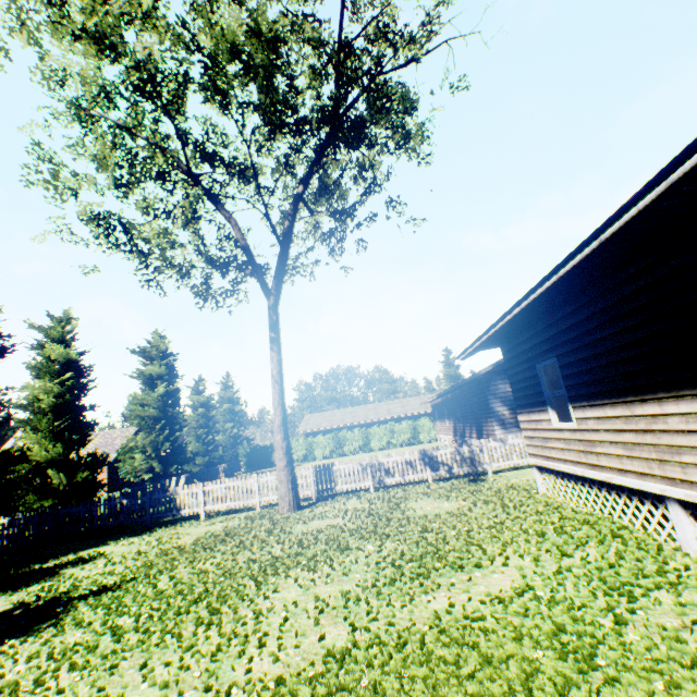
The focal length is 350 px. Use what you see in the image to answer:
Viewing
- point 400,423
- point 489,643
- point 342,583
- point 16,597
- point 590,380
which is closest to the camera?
point 489,643

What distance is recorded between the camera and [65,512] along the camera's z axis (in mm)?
15680

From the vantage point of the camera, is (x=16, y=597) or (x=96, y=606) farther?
(x=16, y=597)

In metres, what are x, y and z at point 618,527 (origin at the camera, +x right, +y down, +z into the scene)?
(5.03, 3.35, 6.51)

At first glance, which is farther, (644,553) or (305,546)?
(305,546)

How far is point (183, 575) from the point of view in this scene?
25.4 feet

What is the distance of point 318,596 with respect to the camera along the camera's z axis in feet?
18.7

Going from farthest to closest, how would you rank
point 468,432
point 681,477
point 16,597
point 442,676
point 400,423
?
1. point 400,423
2. point 468,432
3. point 16,597
4. point 681,477
5. point 442,676

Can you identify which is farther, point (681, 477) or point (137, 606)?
point (137, 606)

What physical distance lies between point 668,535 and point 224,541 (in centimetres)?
1029

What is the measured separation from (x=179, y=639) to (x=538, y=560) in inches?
223

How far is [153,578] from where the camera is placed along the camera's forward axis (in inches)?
311

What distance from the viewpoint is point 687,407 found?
4.80m

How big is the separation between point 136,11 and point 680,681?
18.0m

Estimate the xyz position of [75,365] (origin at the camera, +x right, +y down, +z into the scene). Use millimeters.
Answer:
(-16280, 1007, 20797)

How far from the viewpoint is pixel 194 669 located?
14.3 ft

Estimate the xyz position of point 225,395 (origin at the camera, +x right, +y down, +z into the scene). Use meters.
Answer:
(-15.26, 5.90, 43.41)

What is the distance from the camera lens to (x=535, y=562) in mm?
5598

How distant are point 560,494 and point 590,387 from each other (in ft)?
12.5

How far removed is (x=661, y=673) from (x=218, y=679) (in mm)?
4547

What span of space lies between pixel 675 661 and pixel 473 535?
442 centimetres

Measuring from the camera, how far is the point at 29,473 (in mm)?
18484

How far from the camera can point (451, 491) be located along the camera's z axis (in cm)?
1195
